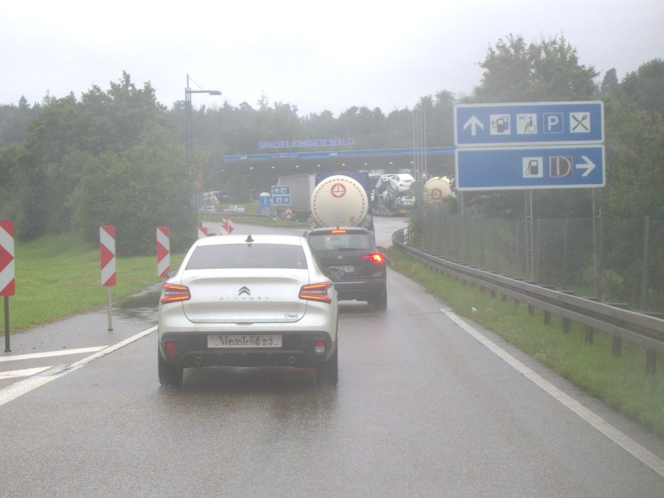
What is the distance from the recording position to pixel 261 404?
1365 cm

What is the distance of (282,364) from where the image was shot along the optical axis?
45.0ft

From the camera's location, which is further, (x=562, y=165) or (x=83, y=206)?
(x=562, y=165)

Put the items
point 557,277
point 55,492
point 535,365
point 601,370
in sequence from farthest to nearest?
1. point 557,277
2. point 535,365
3. point 601,370
4. point 55,492

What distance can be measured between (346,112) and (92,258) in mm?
30198

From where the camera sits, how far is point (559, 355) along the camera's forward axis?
18495mm

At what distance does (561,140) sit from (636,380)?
104 ft

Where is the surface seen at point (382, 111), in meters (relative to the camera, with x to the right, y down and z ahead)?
(1.53, -4.15, 45.84)

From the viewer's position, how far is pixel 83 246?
66.4ft

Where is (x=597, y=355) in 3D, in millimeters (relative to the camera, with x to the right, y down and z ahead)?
(3053, 1218, 17459)

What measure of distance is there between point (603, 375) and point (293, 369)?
329 cm

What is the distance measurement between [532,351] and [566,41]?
48041 millimetres

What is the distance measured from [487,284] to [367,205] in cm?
1933

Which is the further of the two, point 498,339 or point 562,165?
point 562,165

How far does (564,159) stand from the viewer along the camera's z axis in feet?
150

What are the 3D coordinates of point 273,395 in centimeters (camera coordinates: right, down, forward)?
(-53, 132, 1373)

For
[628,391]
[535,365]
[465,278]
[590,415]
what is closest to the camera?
[590,415]

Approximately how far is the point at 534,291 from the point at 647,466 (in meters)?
14.6

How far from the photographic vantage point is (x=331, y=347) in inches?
544

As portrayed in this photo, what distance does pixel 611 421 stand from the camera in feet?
40.5

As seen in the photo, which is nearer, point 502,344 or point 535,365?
point 535,365

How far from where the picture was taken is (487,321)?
87.7 feet

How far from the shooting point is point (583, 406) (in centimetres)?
1353
